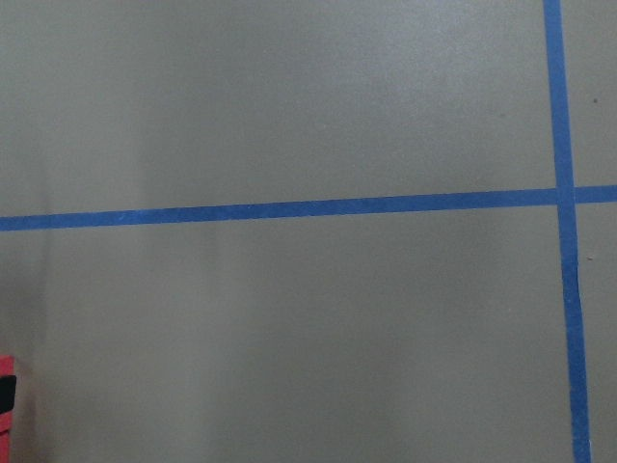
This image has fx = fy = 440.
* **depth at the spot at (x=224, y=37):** 30.3 centimetres.
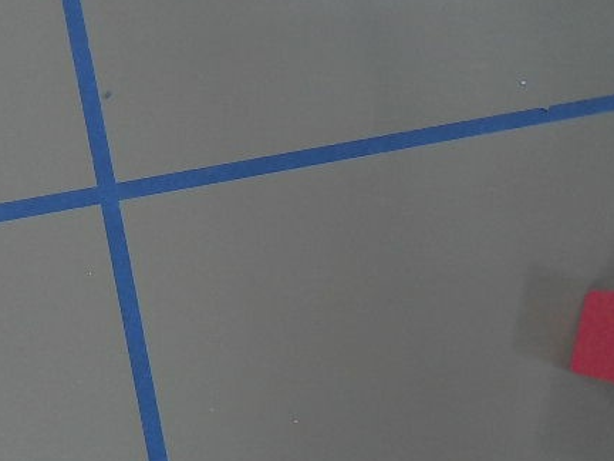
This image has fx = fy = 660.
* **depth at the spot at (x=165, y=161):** 37.3 centimetres.
